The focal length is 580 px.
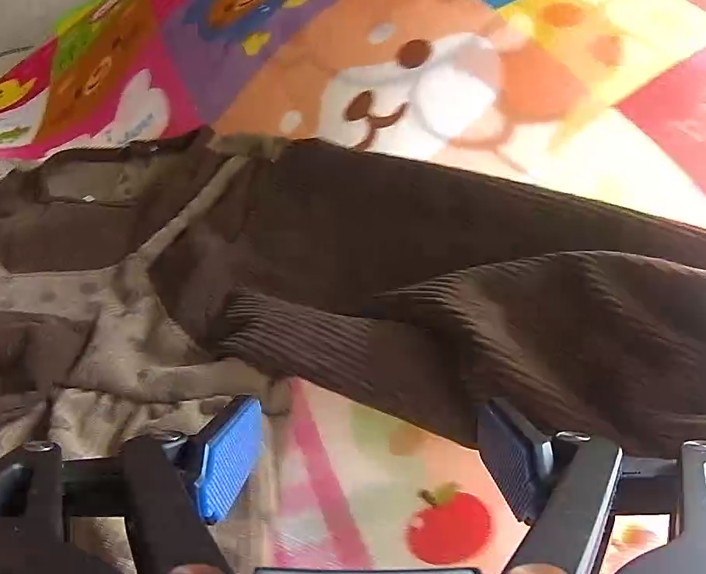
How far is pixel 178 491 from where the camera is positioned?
0.076m

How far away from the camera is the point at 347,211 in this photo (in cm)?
25.8

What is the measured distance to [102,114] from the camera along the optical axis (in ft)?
1.681

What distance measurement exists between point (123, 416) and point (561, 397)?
0.160 metres

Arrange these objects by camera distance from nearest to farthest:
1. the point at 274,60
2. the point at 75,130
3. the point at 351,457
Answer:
the point at 351,457, the point at 274,60, the point at 75,130

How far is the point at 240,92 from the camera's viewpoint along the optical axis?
0.361 m

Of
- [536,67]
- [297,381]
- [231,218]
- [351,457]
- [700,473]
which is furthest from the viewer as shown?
[231,218]

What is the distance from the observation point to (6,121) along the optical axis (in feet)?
2.033

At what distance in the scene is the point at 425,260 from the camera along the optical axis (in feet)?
0.751

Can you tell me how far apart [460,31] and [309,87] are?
92 mm

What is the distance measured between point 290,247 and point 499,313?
0.111 metres

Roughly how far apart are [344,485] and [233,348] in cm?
7.3

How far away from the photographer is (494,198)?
0.222 m

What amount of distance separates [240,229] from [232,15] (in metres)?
0.235

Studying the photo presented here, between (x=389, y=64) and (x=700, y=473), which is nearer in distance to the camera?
(x=700, y=473)

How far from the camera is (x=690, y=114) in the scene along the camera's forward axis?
20.6cm

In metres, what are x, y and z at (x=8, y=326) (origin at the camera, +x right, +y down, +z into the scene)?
(-0.151, 0.018, 0.223)

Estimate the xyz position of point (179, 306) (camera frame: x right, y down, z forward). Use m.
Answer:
(-0.077, 0.009, 0.250)

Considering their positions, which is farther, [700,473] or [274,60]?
[274,60]

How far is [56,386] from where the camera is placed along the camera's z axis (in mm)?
214

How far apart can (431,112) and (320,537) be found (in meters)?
0.190

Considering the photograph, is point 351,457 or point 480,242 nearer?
point 351,457

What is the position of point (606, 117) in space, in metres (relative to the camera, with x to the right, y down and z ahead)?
(0.107, -0.071, 0.221)
